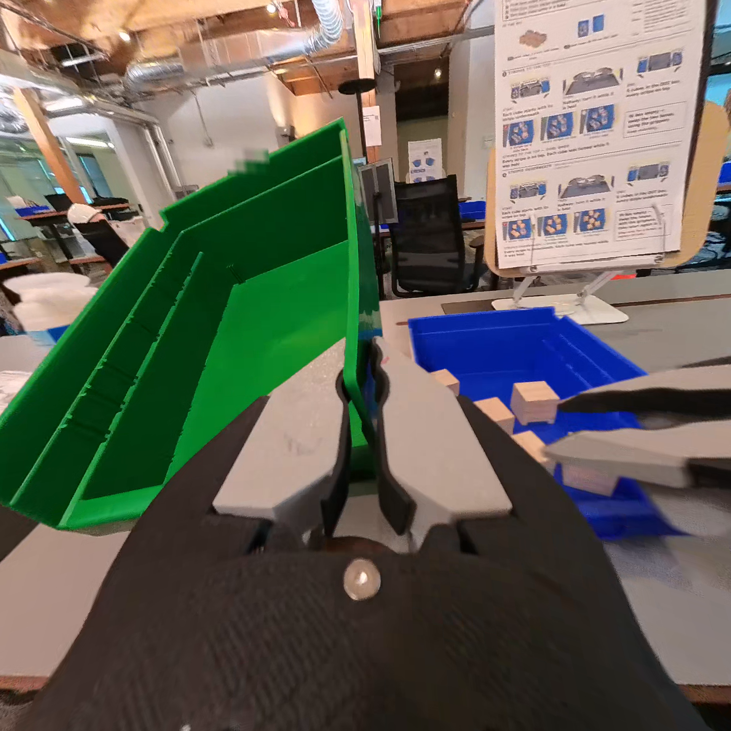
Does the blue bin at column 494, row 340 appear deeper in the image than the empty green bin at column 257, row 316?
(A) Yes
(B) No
A
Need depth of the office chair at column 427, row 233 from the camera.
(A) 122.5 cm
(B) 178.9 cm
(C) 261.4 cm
B
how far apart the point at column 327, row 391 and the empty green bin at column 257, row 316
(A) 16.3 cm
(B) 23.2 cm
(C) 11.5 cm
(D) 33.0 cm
B
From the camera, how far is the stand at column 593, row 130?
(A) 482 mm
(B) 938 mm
A
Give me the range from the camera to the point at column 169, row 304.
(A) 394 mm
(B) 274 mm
B
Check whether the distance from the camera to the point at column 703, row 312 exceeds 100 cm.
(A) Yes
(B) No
B
